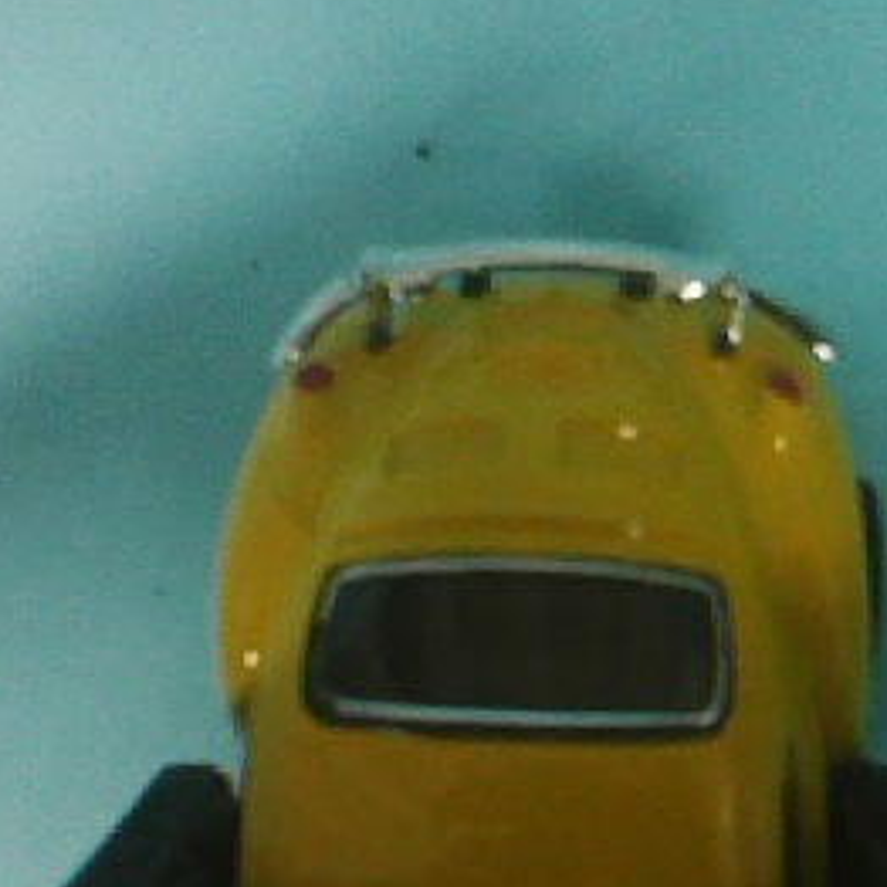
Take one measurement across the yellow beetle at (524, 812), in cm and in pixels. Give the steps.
Actual size ≈ 3.7 cm
Edges: (245, 812), (824, 812)
Size in the image = 824 - 245 = 579 px
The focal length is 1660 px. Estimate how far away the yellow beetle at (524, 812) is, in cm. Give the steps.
Depth = focal length * actual size / size in the image = 1660 * 3.7 / 579 = 10.6 cm
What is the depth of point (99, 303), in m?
0.16
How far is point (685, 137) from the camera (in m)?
0.15
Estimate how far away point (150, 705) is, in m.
0.16
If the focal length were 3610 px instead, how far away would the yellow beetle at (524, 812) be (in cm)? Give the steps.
Depth = focal length * actual size / size in the image = 3610 * 3.7 / 579 = 23.1 cm
